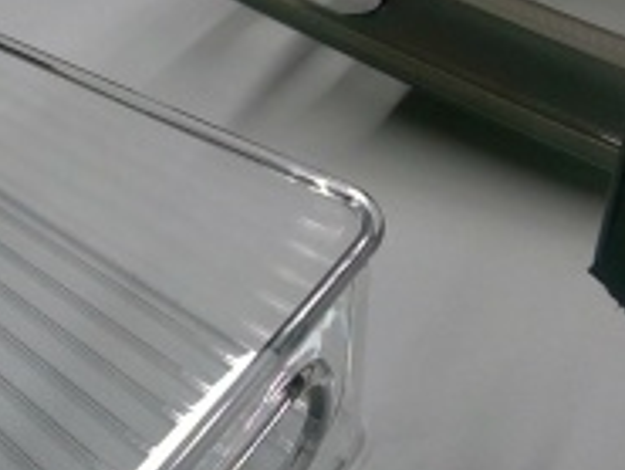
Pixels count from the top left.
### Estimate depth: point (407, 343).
By my estimate, point (407, 343) is 196 millimetres from the camera.

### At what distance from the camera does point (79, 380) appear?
The distance from the camera to point (79, 380) comes out to 190 millimetres.

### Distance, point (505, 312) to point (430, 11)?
distance from point (505, 312) to point (430, 11) is roughly 116 millimetres

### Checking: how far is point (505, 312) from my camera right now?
By my estimate, point (505, 312) is 202 millimetres from the camera.

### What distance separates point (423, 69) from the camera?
From the lens, point (423, 69) is about 237 millimetres away.

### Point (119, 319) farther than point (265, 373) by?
Compared with point (265, 373), point (119, 319) is farther from the lens by 93 millimetres.

